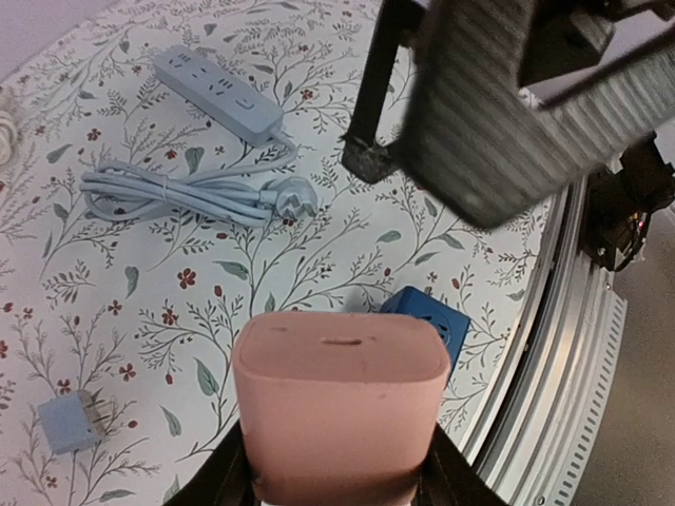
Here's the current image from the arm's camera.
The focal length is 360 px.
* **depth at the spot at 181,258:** 29 centimeters
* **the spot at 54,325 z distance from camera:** 24 centimeters
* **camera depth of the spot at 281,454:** 6 centimeters
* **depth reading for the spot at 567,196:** 43 centimeters
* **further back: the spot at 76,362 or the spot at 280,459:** the spot at 76,362
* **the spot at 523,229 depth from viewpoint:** 38 centimeters
